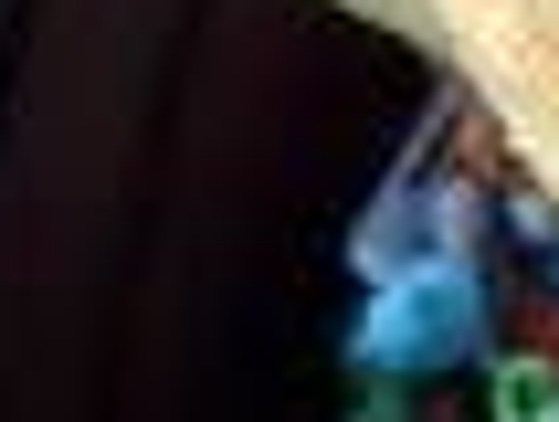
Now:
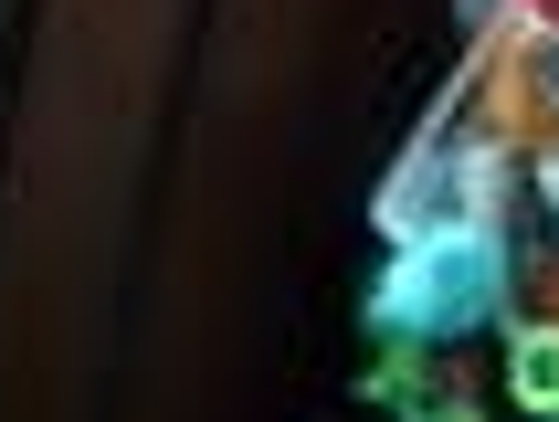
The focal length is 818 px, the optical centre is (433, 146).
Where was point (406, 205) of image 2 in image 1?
[381, 246]
